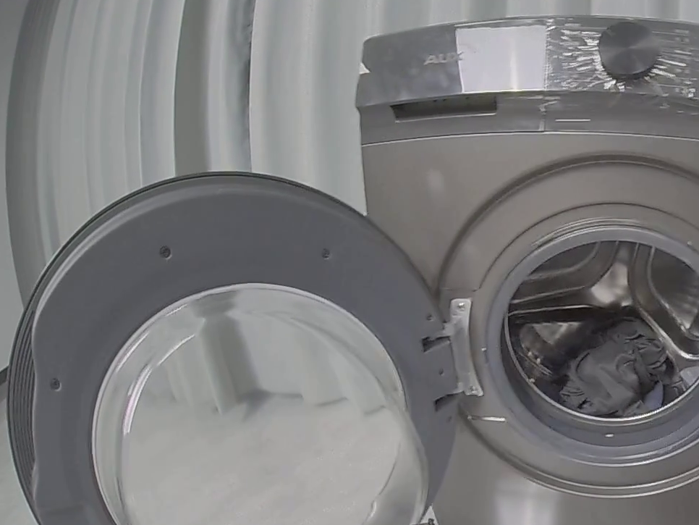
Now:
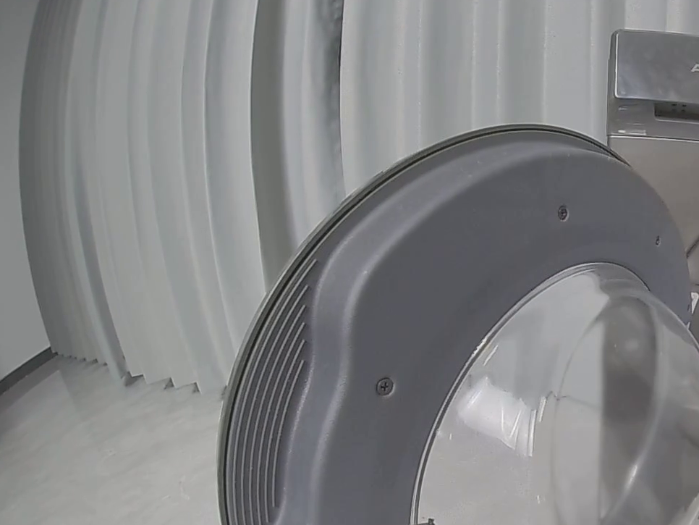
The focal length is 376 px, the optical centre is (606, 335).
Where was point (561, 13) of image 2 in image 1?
[440, 17]
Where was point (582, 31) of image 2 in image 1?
hidden
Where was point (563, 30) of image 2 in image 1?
hidden
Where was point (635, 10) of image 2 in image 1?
[517, 6]
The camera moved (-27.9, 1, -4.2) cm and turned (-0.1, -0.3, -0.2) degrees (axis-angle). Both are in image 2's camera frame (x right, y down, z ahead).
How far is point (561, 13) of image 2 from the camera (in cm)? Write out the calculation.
Match in image 1: (440, 17)
Lens distortion: too large to triangulate
Depth ≈ 71.6 cm
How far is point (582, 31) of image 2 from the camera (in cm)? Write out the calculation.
Match in image 1: hidden, so can't triangulate
Depth ≈ 73.4 cm
